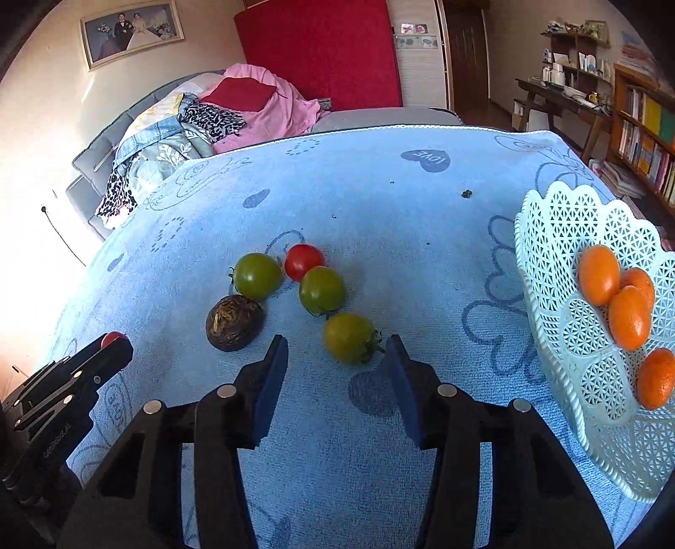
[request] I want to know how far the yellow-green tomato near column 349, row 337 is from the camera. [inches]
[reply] approximately 5.1 in
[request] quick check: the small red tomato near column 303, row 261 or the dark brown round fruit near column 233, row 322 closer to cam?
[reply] the dark brown round fruit
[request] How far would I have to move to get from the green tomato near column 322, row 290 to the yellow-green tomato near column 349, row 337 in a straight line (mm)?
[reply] approximately 37 mm
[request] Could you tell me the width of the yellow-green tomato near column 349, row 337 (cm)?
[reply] approximately 3.1 cm
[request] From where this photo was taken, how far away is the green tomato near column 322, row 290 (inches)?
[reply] approximately 6.1 in
